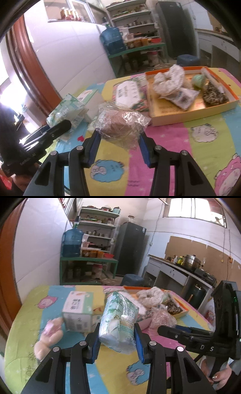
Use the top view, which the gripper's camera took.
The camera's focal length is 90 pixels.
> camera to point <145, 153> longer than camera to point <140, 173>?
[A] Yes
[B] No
[B]
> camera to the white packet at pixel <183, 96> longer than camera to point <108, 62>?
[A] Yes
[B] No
[B]
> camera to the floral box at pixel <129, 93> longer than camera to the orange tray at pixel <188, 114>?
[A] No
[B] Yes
[B]
